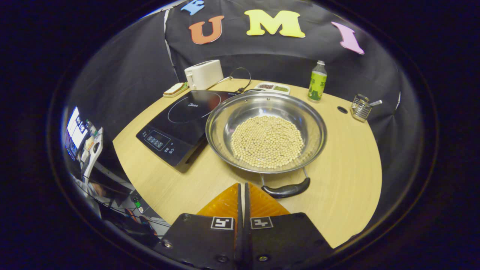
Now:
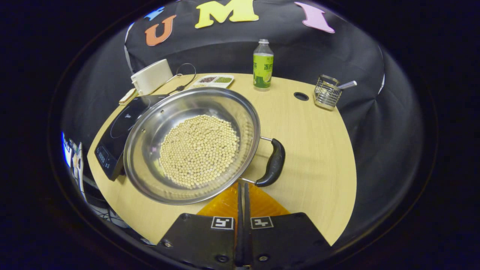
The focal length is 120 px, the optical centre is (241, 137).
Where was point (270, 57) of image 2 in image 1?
[325, 76]
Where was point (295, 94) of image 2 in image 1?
[338, 108]
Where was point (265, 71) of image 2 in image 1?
[320, 87]
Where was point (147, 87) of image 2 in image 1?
[203, 82]
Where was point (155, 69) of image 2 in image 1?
[210, 67]
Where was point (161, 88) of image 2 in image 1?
[215, 87]
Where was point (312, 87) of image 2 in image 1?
[349, 103]
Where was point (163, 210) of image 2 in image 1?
hidden
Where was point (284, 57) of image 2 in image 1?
hidden
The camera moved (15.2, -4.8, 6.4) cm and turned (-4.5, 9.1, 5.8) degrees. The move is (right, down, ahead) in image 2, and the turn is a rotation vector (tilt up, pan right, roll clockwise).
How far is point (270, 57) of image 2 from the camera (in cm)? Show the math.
Same point in image 1: (325, 76)
Lens distortion: too large to triangulate
Depth by eye ≈ 27.6 cm
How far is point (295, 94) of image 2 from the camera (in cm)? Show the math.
Same point in image 1: (338, 108)
Lens distortion: too large to triangulate
Depth by eye ≈ 37.6 cm
